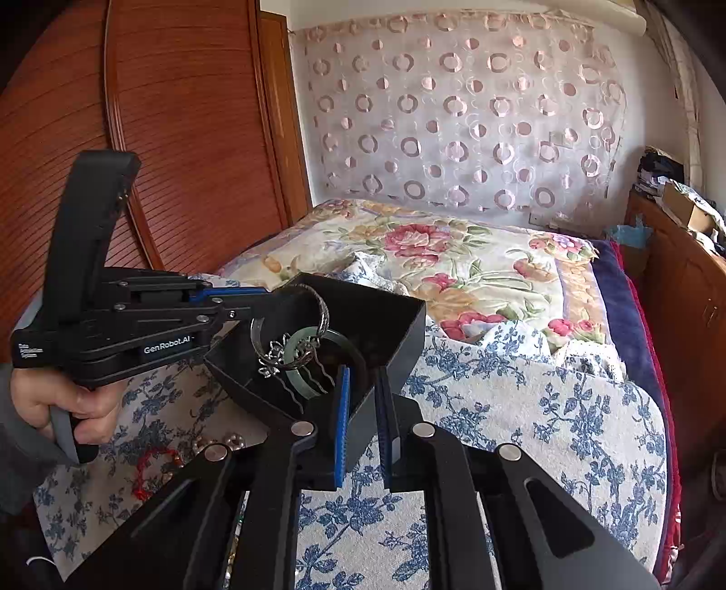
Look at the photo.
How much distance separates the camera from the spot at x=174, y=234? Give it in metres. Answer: About 0.802 m.
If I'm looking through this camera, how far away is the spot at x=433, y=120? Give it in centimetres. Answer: About 151.3 cm.
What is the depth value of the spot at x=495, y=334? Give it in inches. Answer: About 19.4 in.
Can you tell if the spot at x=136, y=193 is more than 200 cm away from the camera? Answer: No.
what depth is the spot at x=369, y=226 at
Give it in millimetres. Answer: About 1201 mm.
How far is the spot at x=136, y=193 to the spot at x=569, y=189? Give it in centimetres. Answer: About 223.2 cm.
